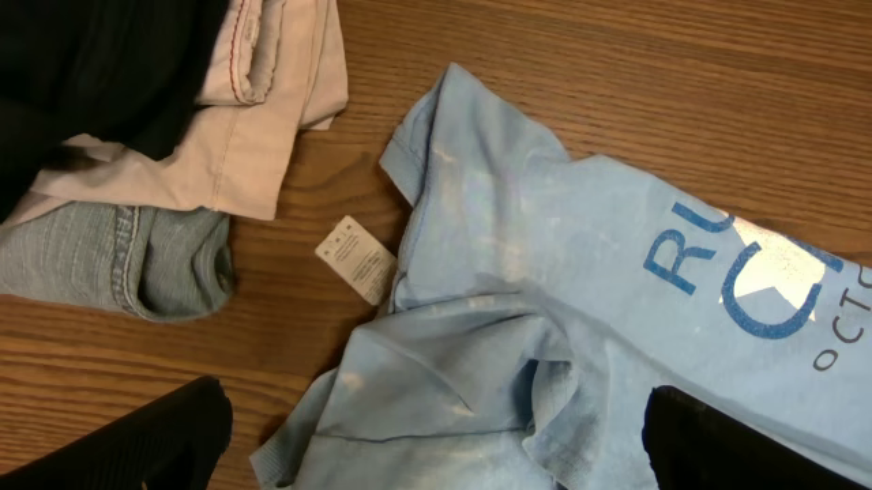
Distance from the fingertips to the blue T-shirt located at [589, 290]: 0.17 m.
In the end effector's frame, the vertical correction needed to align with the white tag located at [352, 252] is 0.03 m down.
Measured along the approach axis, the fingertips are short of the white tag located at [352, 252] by 0.14 m.
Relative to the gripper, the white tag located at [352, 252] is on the left.
